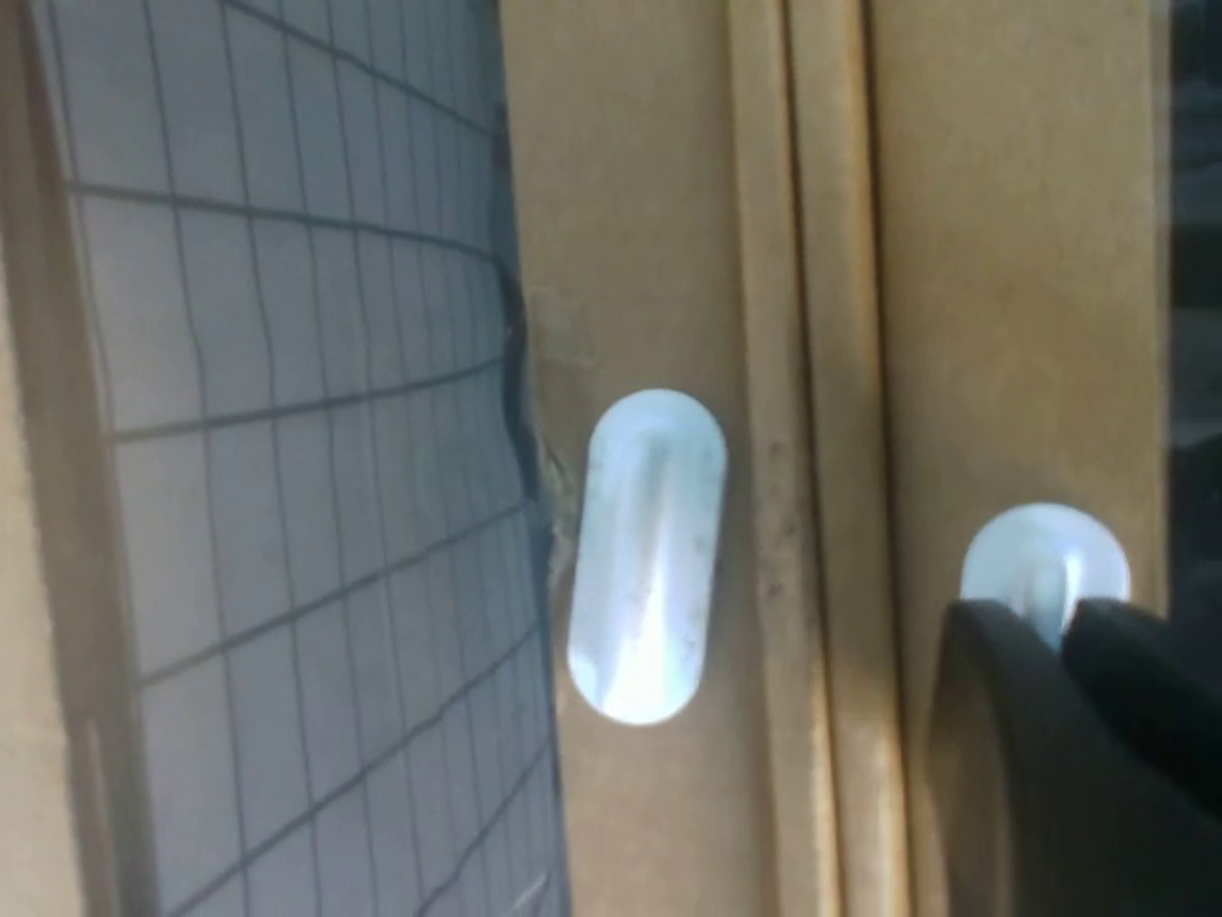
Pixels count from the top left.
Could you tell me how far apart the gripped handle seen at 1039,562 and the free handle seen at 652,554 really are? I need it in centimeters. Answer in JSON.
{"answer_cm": 4.1}
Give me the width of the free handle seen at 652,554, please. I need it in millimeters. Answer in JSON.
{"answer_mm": 16}
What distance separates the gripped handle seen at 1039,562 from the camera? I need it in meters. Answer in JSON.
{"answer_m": 0.122}
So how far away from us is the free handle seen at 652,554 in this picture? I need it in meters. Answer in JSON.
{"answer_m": 0.132}
